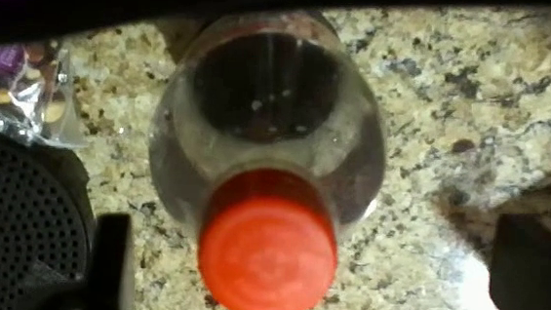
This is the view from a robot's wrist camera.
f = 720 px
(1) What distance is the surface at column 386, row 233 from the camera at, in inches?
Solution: about 15 inches
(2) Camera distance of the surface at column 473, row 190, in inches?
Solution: about 15 inches
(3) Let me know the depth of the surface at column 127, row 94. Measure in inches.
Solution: about 14 inches
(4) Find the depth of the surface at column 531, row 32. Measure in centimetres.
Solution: about 36 centimetres
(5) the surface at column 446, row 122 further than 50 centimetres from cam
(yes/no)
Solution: no
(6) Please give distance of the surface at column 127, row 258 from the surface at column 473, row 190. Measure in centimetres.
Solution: about 27 centimetres
